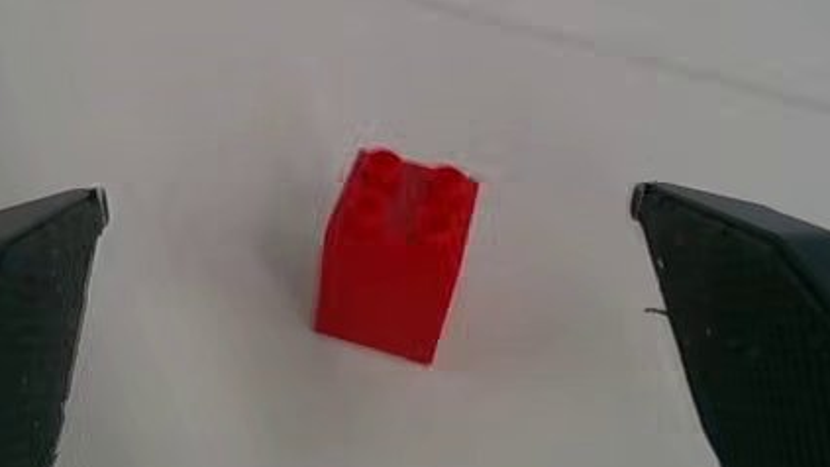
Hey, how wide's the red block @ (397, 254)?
0.029 metres
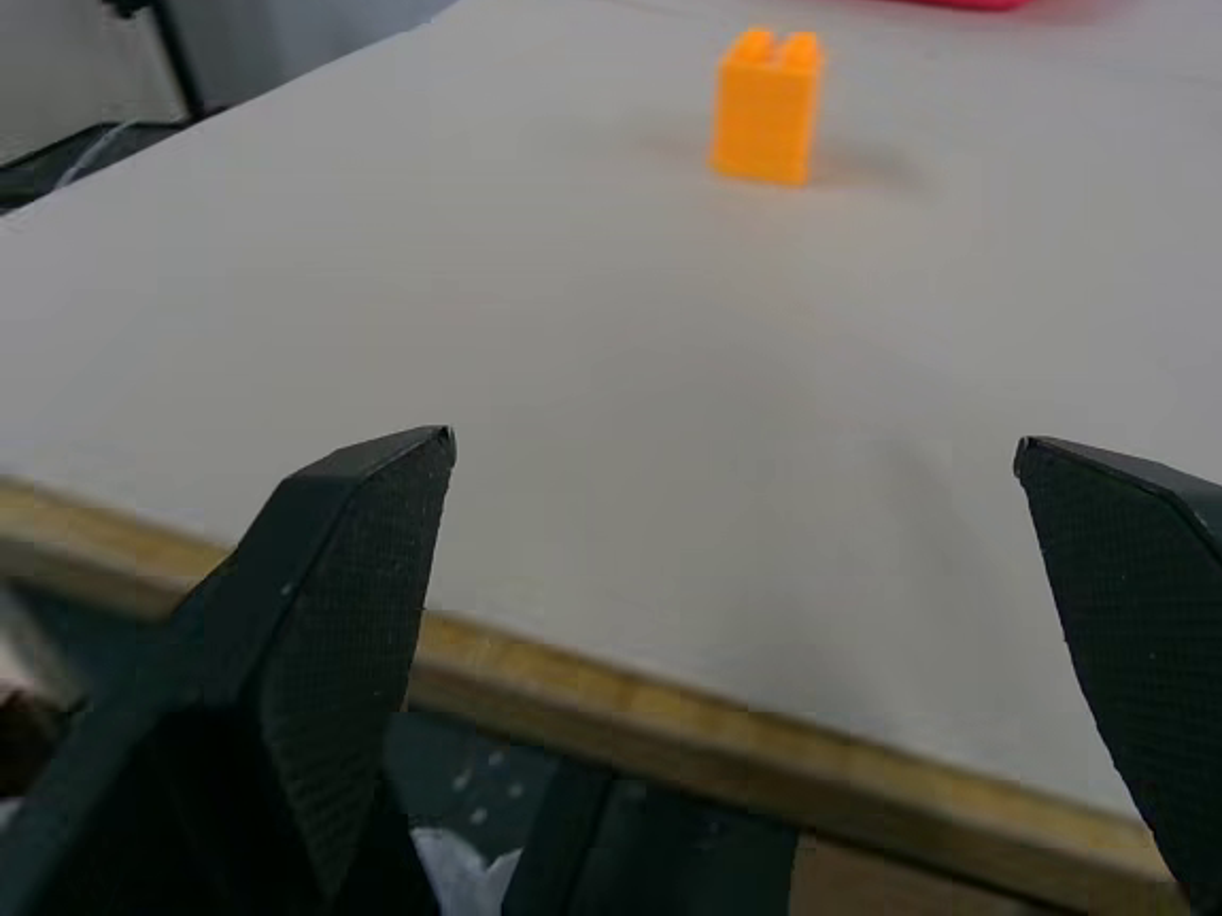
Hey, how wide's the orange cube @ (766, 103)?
0.031 metres
